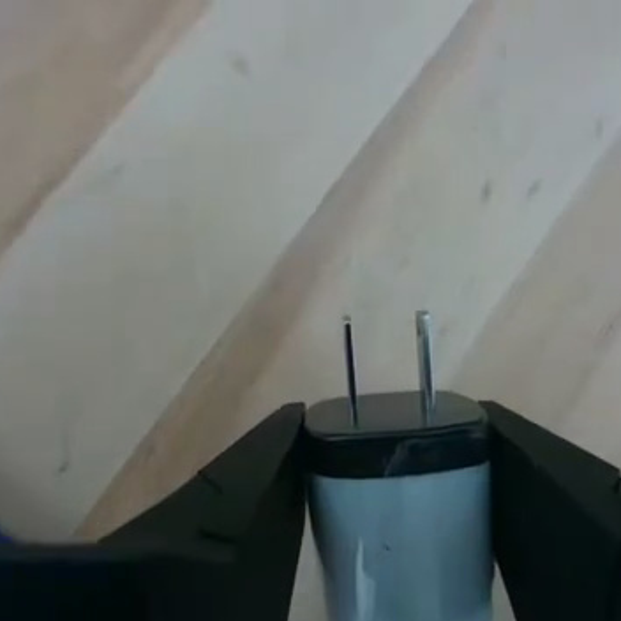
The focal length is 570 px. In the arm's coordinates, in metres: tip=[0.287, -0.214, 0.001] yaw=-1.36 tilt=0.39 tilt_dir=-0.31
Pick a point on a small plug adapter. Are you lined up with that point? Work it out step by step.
Small plug adapter: pixel (399, 514)
Spot straight below the gripper: (394, 422)
Gap right in the picture ~ -0.007 m
Gap up in the picture ~ -0.008 m
Picture right, in the arm's axes = (cos(yaw), sin(yaw)) = (cos(-1.36), sin(-1.36)) = (0.209, -0.978)
Picture up, in the arm's axes = (-sin(yaw), cos(yaw)) = (0.978, 0.209)
Move = gap right * picture right + gap up * picture up = -0.007 * (0.209, -0.978) + (-0.008) * (0.978, 0.209) = (-0.009, 0.005) m
Goal = tip + move = (0.287, -0.214) + (-0.009, 0.005) = (0.278, -0.209) m
Distance to move = sqrt((-0.009)**2 + 0.005**2) = 0.010 m
Lined up (within 0.02 m)? 0.010 < 0.02, so yes
